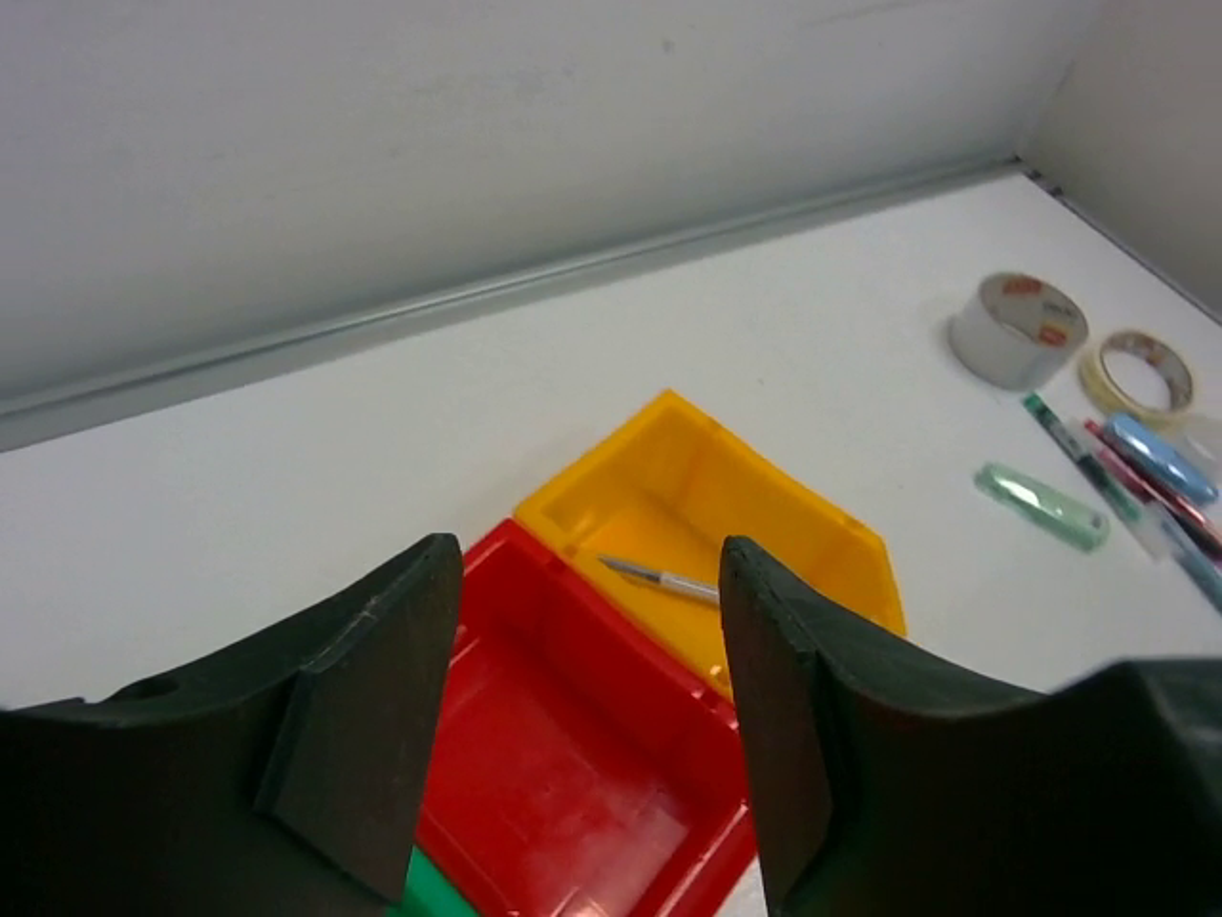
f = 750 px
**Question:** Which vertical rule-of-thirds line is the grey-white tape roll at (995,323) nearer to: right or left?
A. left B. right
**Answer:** B

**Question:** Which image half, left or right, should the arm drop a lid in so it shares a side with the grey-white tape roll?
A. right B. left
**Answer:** A

